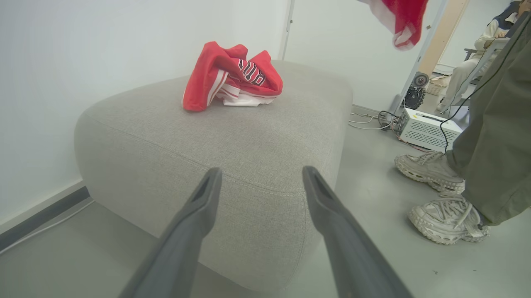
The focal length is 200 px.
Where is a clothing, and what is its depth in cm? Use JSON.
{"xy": [238, 81], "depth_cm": 41.6}
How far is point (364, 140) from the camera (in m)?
1.18
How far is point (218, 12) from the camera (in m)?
0.88
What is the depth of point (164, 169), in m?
0.34
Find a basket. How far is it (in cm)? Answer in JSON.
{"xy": [439, 82], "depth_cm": 210.8}
